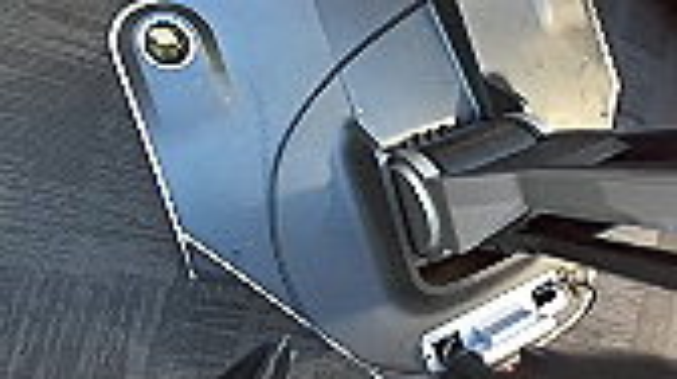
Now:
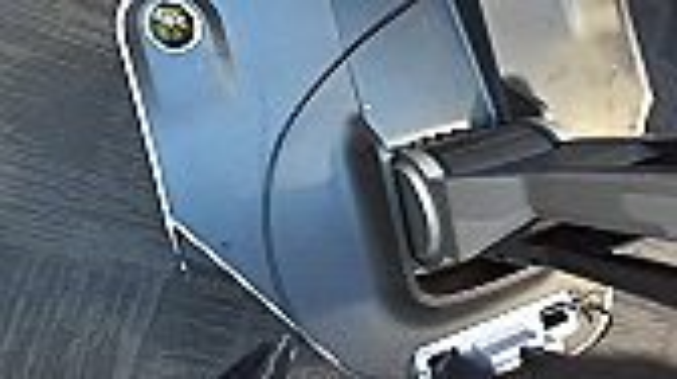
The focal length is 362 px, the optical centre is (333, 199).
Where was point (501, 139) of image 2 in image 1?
[487, 135]
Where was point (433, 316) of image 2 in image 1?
[435, 303]
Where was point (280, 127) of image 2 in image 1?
[280, 135]
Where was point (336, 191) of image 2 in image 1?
[337, 193]
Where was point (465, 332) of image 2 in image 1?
[466, 316]
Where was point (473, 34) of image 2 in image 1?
[453, 33]
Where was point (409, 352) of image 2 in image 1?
[414, 340]
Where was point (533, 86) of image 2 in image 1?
[513, 82]
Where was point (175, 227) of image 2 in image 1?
[187, 241]
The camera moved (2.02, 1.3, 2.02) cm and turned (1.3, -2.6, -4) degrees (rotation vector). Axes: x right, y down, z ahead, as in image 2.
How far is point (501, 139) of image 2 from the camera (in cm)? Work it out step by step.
In image 1: (487, 135)
Lens distortion: small
With the camera's turn undone = (487, 135) rotated by (-1.3, 2.6, 4) degrees = (510, 154)
Parallax in y = 154 - 139 = 15 px
Pixels from centre = 154 - 199 = -45 px
Depth = (focal length * move down - pixels from centre * move ahead) / parallax = (362 * 1.3 - (-45) * 2.02) / 15 = (470.6 - (-90.9)) / 15 = 561.5 / 15 = 37.4 cm
